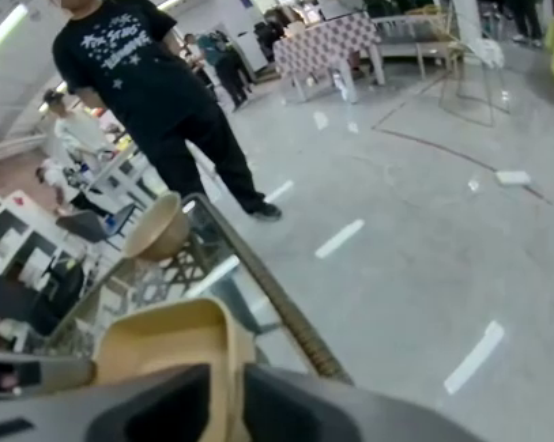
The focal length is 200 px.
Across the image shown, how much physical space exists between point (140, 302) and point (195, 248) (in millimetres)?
119

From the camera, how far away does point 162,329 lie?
12.3 centimetres

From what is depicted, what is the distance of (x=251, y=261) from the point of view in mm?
207

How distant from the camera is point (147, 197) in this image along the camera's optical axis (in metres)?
1.414

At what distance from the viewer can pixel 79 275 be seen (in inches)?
39.48

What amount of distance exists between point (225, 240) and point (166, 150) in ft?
2.227

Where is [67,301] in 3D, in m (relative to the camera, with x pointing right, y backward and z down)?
(-1.356, -0.820, 0.470)

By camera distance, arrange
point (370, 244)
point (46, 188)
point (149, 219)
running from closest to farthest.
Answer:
1. point (149, 219)
2. point (370, 244)
3. point (46, 188)

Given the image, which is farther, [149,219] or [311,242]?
[311,242]

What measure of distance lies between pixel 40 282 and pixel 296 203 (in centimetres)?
238.2

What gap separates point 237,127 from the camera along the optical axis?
9.539 feet

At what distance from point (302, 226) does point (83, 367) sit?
42.45 inches

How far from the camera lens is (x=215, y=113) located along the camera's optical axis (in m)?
0.807

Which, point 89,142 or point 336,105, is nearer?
point 89,142

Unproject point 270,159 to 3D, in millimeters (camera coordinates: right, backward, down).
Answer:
(-49, -1790, -528)

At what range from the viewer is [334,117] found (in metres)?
1.880

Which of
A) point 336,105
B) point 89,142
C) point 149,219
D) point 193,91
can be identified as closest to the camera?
point 149,219

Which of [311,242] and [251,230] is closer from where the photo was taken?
[311,242]

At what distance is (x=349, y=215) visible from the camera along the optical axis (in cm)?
105.7

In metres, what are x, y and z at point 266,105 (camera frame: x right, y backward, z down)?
(-0.109, -3.088, -1.792)

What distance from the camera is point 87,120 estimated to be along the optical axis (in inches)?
53.64

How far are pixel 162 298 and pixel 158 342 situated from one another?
12.0cm

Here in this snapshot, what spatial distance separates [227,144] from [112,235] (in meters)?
1.155
